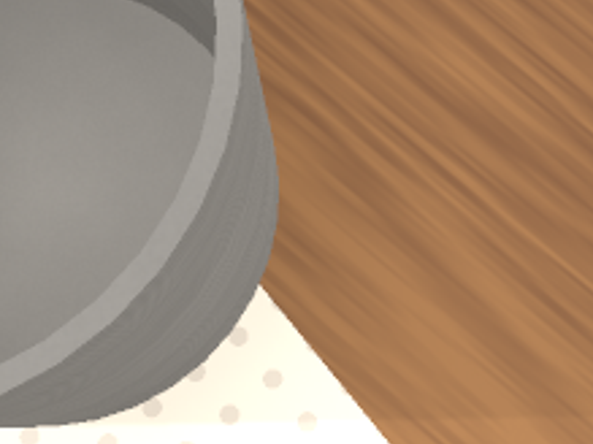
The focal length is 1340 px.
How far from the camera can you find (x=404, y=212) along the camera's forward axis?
259 mm

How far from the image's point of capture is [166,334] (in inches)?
7.46

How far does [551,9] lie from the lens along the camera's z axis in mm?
264

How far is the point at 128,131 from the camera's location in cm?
25.8
